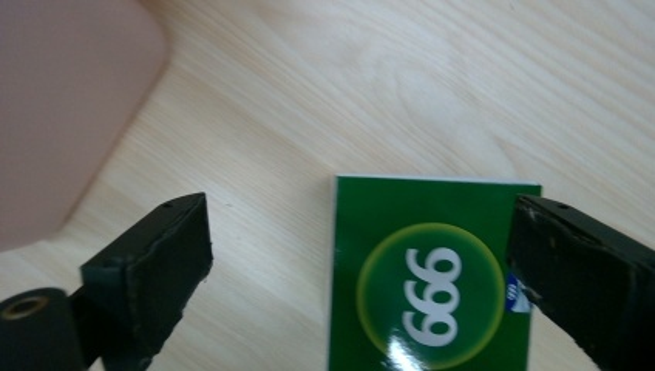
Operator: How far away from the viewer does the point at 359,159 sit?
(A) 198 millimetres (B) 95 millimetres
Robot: (A) 198 millimetres
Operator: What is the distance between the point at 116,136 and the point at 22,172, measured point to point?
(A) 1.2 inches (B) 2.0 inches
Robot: (B) 2.0 inches
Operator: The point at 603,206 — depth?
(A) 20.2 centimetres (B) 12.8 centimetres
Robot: (A) 20.2 centimetres
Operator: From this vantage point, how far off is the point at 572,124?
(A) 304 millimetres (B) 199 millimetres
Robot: (B) 199 millimetres
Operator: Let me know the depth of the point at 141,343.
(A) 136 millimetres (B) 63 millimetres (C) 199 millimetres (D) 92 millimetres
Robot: (B) 63 millimetres
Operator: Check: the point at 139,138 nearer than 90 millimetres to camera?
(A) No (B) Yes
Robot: (A) No
